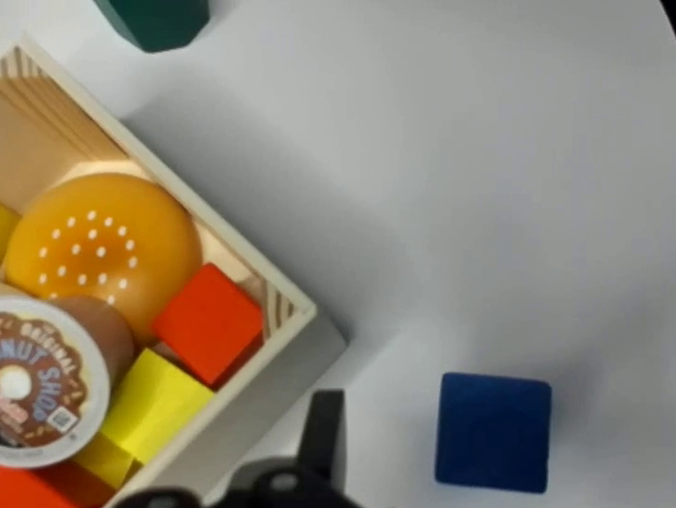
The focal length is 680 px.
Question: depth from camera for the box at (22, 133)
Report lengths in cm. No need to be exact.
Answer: Close to 23 cm.

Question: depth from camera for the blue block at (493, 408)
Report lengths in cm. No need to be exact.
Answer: Close to 18 cm.

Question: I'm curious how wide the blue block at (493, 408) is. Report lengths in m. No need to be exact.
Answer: My estimate is 0.03 m.

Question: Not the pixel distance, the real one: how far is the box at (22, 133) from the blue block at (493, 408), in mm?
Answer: roughly 184 mm

